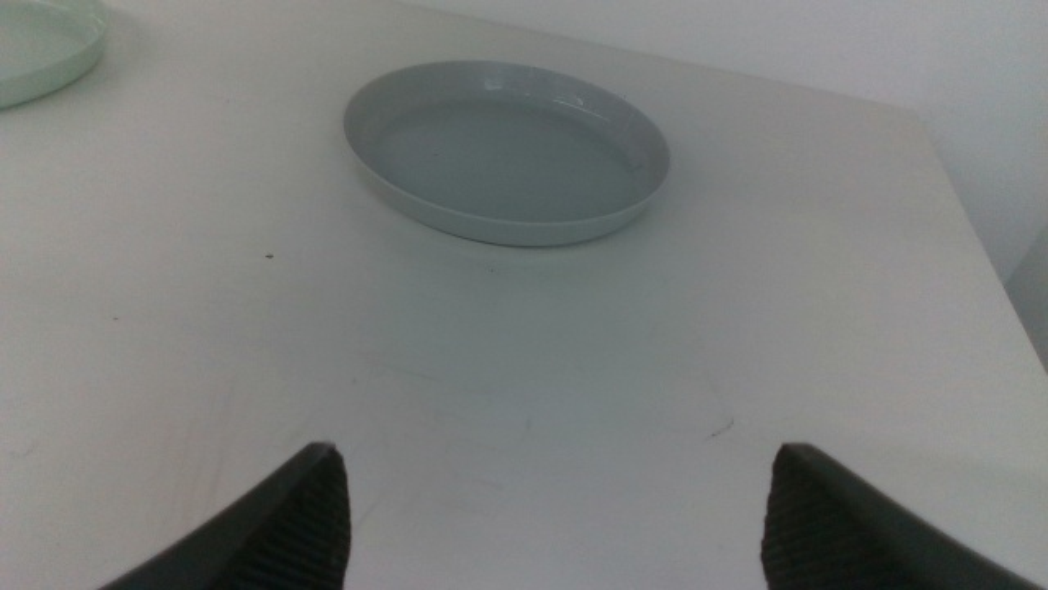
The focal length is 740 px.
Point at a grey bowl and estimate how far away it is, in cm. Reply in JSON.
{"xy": [503, 149], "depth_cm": 43.8}
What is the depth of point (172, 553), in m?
0.082
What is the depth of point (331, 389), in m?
0.280
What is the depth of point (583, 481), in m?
0.262
